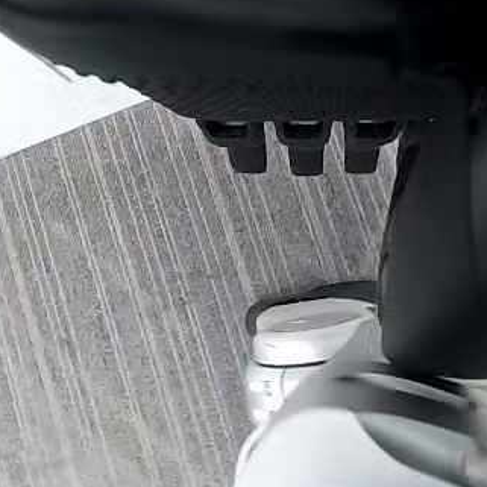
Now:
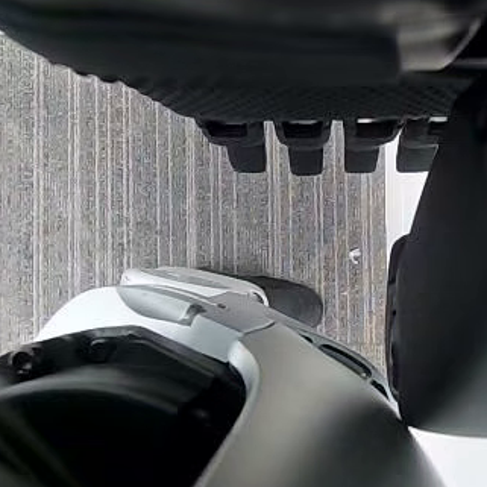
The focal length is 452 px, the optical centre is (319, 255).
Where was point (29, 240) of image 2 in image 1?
[102, 322]
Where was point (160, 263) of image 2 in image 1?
[221, 304]
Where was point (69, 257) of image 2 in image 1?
[140, 326]
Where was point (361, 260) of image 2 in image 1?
hidden
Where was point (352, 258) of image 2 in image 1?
hidden
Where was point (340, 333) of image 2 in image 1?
hidden
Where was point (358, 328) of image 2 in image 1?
hidden
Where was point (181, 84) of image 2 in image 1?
on the gripper
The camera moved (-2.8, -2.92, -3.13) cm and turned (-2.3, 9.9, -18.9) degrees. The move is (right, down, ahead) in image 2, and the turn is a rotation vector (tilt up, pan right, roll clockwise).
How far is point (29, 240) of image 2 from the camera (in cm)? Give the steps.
Same point in image 1: (102, 322)
Lens distortion: small
Without the rotation = (102, 322) rotated by (2.3, -9.9, 18.9) degrees = (-11, 215)
Shift in x = -11 − 29 = -40 px
Pixels from centre = -11 − 319 = -330 px
Depth = (focal length × move right − pixels from centre × move ahead) / shift = (452 × (-2.8) − (-330) × (-3.13)) / (-40) = (-1265.6 − 1032.9) / (-40) = -2298.5 / (-40) = 57.5 cm
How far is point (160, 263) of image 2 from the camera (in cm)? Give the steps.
Same point in image 1: (221, 304)
Lens distortion: small
Without the rotation = (221, 304) rotated by (2.3, -9.9, 18.9) degrees = (128, 239)
Shift in x = 128 − 160 = -32 px
Pixels from centre = 128 − 319 = -191 px
Depth = (focal length × move right − pixels from centre × move ahead) / shift = (452 × (-2.8) − (-191) × (-3.13)) / (-32) = (-1265.6 − 597.83) / (-32) = -1863.43 / (-32) = 58.2 cm
